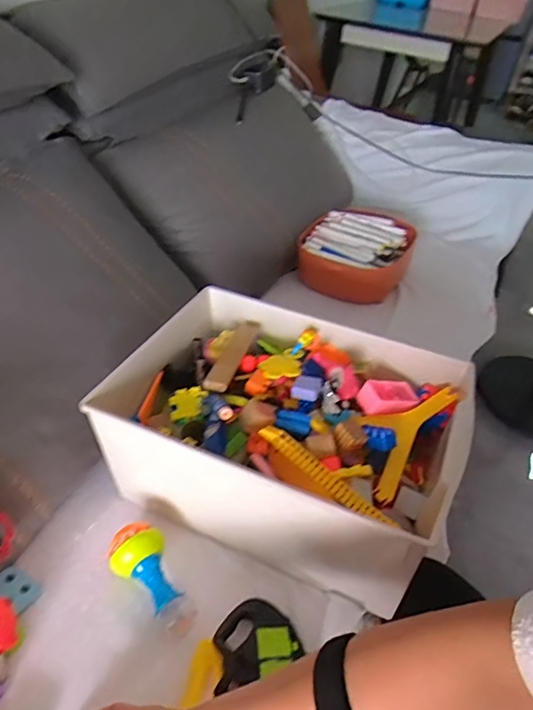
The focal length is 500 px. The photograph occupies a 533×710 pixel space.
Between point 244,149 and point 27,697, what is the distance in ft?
3.494

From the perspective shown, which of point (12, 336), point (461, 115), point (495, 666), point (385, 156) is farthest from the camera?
point (461, 115)

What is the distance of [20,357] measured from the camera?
62.0 cm

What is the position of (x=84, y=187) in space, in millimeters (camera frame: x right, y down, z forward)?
(-310, -286, 860)

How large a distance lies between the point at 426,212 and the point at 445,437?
1.049m

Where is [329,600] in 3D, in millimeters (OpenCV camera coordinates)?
(72, 282, 579)

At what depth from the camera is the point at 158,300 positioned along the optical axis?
840mm

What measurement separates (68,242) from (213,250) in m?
0.366

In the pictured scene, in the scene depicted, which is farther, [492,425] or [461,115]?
[461,115]

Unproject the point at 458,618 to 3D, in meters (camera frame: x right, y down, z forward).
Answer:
(0.122, 0.167, 0.319)

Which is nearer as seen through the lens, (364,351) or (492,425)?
(364,351)

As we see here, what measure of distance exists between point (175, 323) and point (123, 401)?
13.9cm

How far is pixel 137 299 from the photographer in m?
0.784

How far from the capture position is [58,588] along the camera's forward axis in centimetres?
57.4

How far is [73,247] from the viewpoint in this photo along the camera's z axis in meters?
0.748

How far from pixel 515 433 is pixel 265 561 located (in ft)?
3.460

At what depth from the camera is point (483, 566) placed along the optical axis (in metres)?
1.141

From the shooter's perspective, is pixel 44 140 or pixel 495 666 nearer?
pixel 495 666

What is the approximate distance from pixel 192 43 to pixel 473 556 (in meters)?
1.342

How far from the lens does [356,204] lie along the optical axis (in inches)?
60.34

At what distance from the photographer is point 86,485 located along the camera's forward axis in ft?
2.200

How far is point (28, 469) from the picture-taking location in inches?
23.22

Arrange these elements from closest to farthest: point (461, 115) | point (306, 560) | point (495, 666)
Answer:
1. point (495, 666)
2. point (306, 560)
3. point (461, 115)
